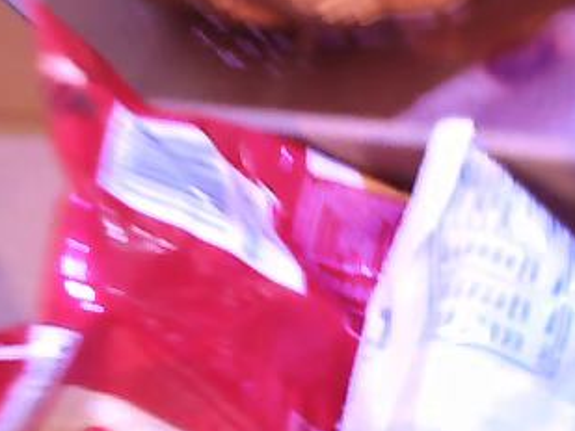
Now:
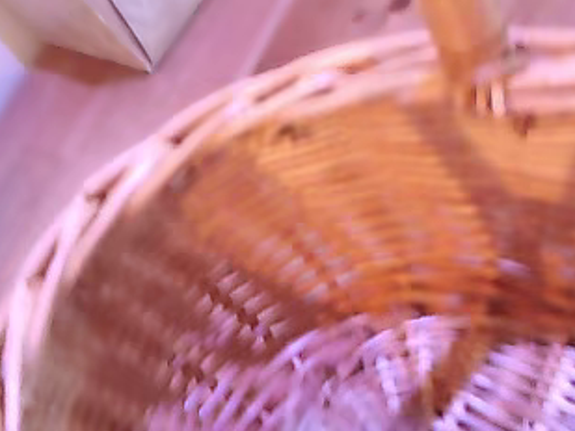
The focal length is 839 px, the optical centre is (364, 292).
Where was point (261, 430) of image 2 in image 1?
out of view
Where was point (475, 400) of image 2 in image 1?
out of view
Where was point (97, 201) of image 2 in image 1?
out of view
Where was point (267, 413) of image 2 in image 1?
out of view
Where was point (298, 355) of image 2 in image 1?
out of view
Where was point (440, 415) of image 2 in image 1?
out of view
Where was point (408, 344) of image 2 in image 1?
out of view
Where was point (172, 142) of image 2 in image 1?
out of view
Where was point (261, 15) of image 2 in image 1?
out of view
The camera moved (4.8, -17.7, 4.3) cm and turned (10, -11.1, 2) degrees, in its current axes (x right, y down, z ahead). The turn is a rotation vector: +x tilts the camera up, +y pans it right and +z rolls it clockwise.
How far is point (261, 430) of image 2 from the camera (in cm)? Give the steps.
Match in image 1: out of view, so can't triangulate
Depth by eye ≈ 29.5 cm
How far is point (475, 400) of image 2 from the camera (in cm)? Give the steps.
Match in image 1: out of view, so can't triangulate
Depth by eye ≈ 27.6 cm
